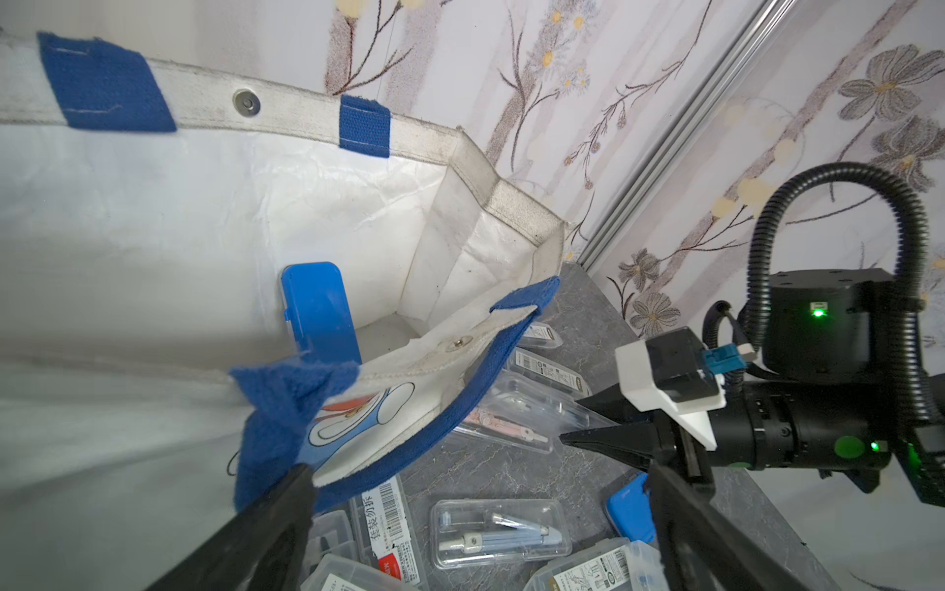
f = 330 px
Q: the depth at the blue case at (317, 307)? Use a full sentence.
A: Measured from the camera, the blue case at (317, 307) is 28.1 cm away.
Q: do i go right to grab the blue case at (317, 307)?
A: no
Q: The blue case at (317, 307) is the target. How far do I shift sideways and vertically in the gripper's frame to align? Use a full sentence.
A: The in-plane displacement from the gripper axis to the blue case at (317, 307) amounts to 13.8 cm left and 5.0 cm down.
